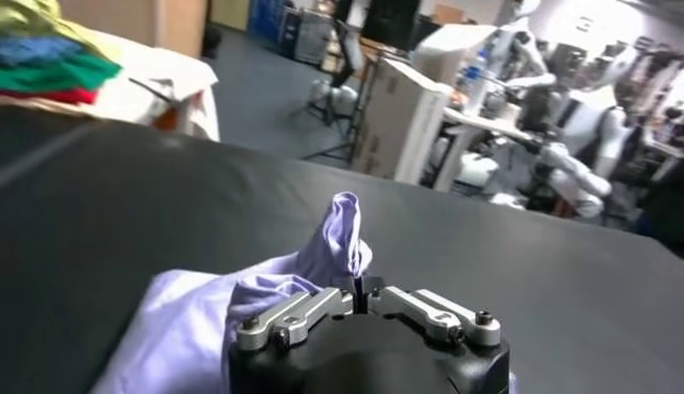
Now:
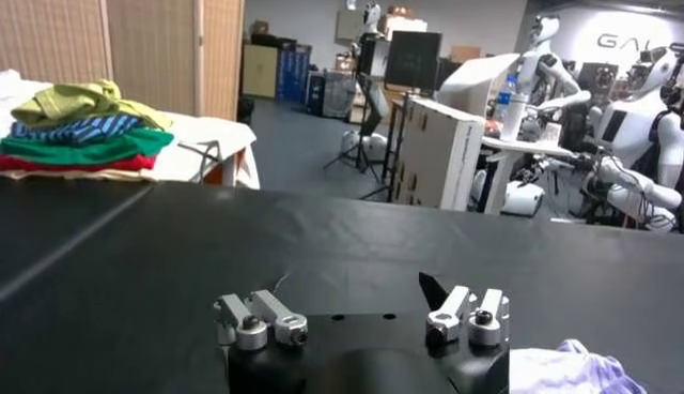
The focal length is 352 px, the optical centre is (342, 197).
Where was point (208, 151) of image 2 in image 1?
[161, 90]
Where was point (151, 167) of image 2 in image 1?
[92, 102]
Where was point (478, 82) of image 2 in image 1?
[452, 50]
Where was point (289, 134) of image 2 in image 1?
[256, 74]
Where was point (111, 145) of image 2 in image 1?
[46, 71]
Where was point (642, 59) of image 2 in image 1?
[606, 52]
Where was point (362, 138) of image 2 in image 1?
[332, 90]
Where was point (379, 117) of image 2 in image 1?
[352, 69]
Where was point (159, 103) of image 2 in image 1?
[110, 23]
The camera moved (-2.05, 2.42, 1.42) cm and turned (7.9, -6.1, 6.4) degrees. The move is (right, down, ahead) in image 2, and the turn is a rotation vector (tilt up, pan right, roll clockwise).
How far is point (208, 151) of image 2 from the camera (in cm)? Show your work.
Same point in image 1: (161, 90)
Lens distortion: small
With the camera's turn undone = (161, 90) rotated by (-7.9, 6.1, -6.4) degrees = (203, 162)
Shift in y = 162 − 151 = 11 px
Pixels from centre = 162 − 197 = -35 px
Depth = (focal length × move down − pixels from centre × move ahead) / shift = (352 × 2.42 − (-35) × 1.42) / 11 = (851.84 − (-49.7)) / 11 = 901.54 / 11 = 82.0 cm
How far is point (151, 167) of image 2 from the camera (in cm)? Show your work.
Same point in image 1: (92, 102)
Lens distortion: small
With the camera's turn undone = (92, 102) rotated by (-7.9, 6.1, -6.4) degrees = (144, 181)
Shift in y = 181 − 167 = 14 px
Pixels from centre = 181 − 197 = -16 px
Depth = (focal length × move down − pixels from centre × move ahead) / shift = (352 × 2.42 − (-16) × 1.42) / 14 = (851.84 − (-22.72)) / 14 = 874.56 / 14 = 62.5 cm
